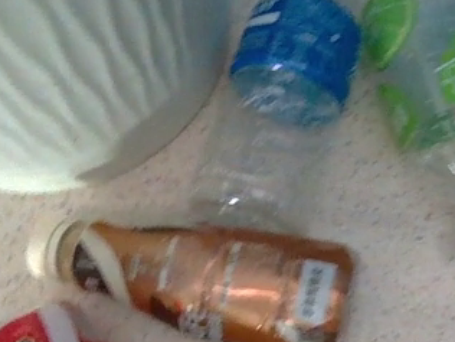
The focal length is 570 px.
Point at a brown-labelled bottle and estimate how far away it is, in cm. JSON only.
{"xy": [267, 292], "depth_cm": 24.6}
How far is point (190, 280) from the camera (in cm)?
25.3
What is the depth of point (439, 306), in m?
0.30
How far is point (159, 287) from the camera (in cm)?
25.9
